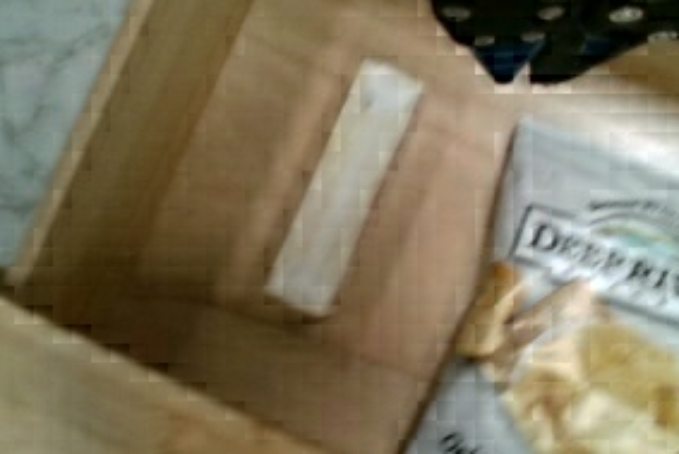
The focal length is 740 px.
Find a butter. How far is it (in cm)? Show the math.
Position in the image: (344, 186)
Endpoints: (292, 308), (395, 67)
Apparent size = √((395 - 292)² + (308 - 67)²) = 262 px
True size ≈ 11.8 cm
Depth = focal length × true size / apparent size = 740 × 11.8 / 262 = 33.3 cm
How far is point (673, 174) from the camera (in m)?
0.343
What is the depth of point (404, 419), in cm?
35.3
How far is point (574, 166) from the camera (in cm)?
33.3
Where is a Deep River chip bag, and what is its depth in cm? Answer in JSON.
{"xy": [615, 339], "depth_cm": 30.9}
